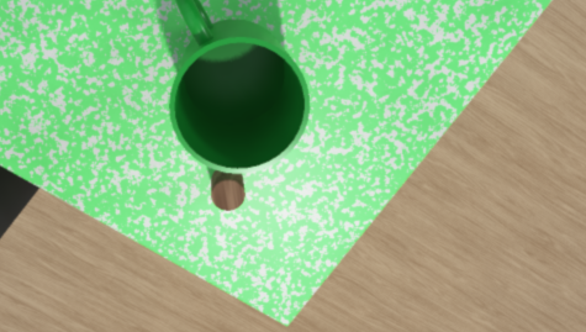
Question: From where this photo was taken, how far away is the cylinder at <227, 190>, in mm?
Answer: About 390 millimeters

Question: Range to the mug at <235, 93>, in mm?
Answer: About 391 millimeters

Question: Compute the depth of the spot at pixel <251, 4> in camera coordinates. Answer in mm.
Answer: About 374 millimeters

Question: how far apart the mug at <235, 93> and the cylinder at <227, 190>
Answer in mm.
Answer: About 71 millimeters

Question: Does the spot at pixel <379, 256> lie beyond 1600 millimeters of the camera? (Y/N)
Answer: N

